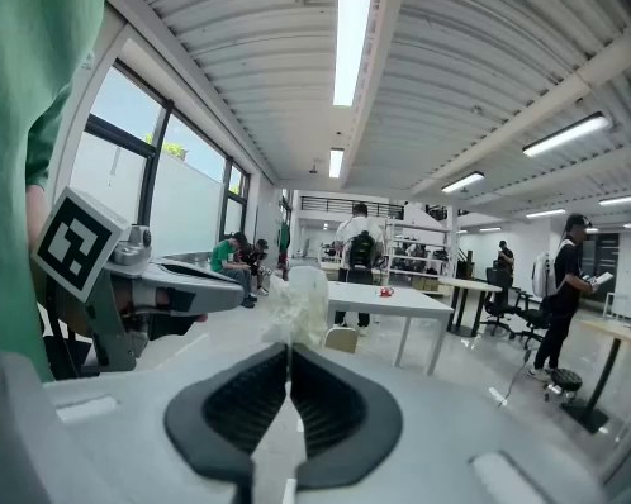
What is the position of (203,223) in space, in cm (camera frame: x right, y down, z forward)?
(-179.0, -46.6, 272.5)

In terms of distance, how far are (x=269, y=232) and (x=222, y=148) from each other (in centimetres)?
199.3

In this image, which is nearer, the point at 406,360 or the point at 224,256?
the point at 406,360

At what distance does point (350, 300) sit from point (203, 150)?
299.5 cm

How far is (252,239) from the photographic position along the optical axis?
13.701ft

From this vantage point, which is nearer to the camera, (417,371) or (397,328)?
(417,371)

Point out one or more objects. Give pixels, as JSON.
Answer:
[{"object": "trash", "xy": [299, 298]}]

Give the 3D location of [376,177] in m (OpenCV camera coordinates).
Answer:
(1.583, -1.866, 4.628)

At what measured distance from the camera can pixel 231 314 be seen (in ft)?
8.15

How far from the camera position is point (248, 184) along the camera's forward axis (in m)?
4.14

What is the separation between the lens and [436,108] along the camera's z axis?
6.257ft

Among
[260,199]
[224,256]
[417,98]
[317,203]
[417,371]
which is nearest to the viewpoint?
[417,371]

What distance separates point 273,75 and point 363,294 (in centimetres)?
241.9

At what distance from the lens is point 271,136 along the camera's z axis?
2994 millimetres

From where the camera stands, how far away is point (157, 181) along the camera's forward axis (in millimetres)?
1672

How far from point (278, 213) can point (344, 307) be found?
362.2cm

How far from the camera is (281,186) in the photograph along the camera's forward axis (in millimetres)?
4981

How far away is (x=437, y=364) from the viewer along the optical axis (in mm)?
1694
